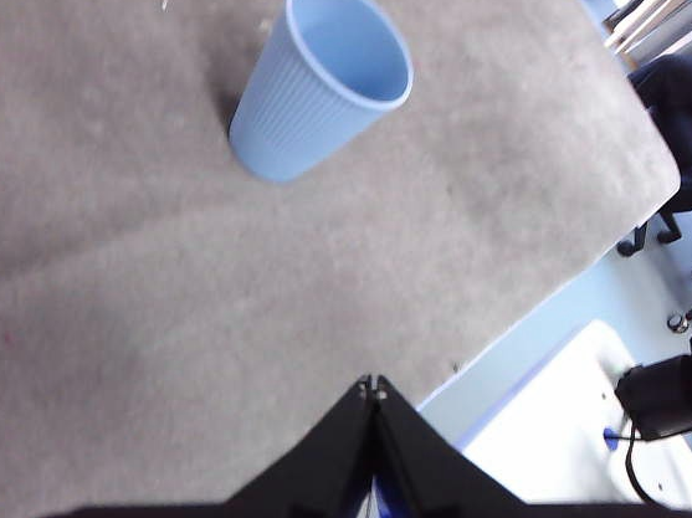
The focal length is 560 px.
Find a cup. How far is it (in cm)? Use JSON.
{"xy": [303, 81], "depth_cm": 28.9}
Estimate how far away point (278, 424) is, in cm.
31.6
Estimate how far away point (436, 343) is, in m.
0.411
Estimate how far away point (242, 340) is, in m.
0.321
